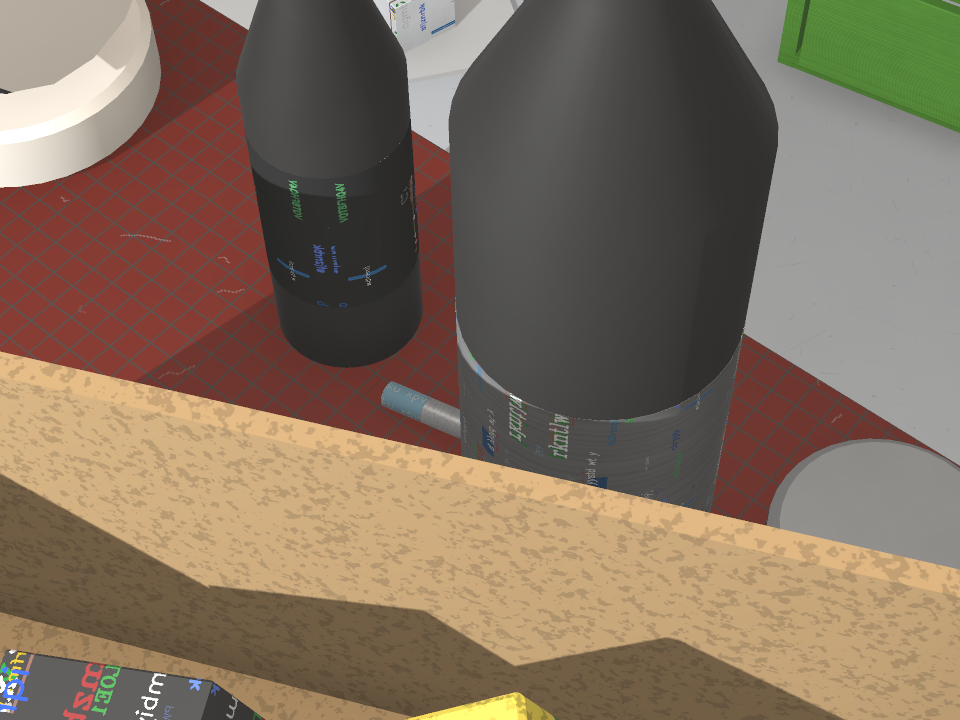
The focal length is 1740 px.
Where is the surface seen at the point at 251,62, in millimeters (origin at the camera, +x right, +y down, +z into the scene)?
(-78, -101, 591)

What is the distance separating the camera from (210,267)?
28.98 inches

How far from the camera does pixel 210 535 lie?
0.541 m

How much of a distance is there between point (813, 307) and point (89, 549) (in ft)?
3.498

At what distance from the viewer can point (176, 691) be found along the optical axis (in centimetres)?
50.0

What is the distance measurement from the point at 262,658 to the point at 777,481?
0.685ft

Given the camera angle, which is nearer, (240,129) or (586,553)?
(586,553)

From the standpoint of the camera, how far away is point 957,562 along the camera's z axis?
2.001 feet

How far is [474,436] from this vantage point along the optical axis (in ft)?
1.811

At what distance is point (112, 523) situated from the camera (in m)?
0.554

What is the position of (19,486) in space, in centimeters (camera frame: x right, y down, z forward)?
(-14.5, 4.0, 55.0)

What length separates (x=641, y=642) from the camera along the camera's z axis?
521mm

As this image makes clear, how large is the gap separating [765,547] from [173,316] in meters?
0.337

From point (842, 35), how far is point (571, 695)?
3.910 feet

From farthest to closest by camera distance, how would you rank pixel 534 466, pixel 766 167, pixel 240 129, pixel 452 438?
pixel 240 129, pixel 452 438, pixel 534 466, pixel 766 167

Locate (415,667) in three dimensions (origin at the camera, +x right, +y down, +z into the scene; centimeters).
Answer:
(-2.1, 10.2, 57.9)

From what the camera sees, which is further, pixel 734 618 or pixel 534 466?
pixel 534 466

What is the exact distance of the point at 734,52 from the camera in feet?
1.449

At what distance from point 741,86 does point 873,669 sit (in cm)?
17.2

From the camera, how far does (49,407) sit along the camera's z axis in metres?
0.503

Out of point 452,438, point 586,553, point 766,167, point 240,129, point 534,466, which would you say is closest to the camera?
point 766,167

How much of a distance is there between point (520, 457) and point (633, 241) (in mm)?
115
